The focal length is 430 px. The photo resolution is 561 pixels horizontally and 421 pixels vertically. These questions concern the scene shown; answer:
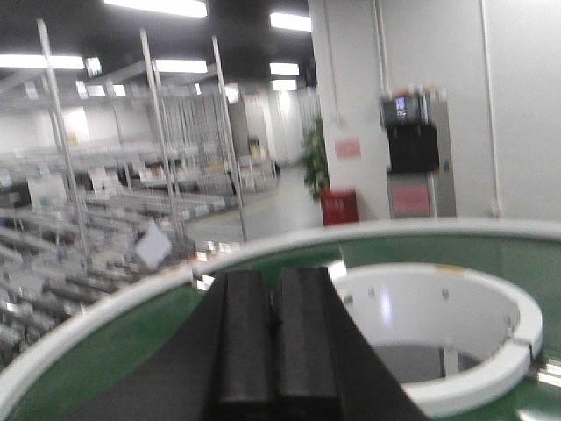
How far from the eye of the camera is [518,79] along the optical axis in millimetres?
3241

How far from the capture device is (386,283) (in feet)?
4.069

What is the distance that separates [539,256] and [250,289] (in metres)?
1.446

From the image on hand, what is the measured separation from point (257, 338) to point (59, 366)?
43.91 inches

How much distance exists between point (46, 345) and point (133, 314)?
25.6 centimetres

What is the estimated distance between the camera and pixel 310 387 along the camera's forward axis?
0.081m

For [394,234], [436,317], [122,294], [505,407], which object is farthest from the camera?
[394,234]

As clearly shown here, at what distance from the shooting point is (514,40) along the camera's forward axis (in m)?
3.209

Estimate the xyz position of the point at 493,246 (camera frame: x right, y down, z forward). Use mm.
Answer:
(728, 179, 1443)

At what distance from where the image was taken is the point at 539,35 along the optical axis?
10.179ft

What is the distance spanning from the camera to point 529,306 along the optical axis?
0.924m

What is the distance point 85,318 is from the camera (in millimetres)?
1186

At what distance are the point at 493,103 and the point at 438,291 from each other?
270.5cm

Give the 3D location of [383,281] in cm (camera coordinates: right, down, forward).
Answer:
(31.7, 25.8, 124.2)

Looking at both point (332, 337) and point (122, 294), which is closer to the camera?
point (332, 337)

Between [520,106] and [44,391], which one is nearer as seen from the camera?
[44,391]

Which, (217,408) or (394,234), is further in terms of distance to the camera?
(394,234)

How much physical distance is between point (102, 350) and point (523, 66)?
3372mm

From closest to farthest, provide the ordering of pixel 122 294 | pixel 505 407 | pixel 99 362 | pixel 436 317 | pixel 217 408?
pixel 217 408 < pixel 505 407 < pixel 99 362 < pixel 436 317 < pixel 122 294

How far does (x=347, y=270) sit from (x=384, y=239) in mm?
341

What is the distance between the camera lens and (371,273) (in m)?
1.254

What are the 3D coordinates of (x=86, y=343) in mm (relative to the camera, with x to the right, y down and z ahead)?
(-477, 389, 1119)

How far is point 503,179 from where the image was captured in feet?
11.254
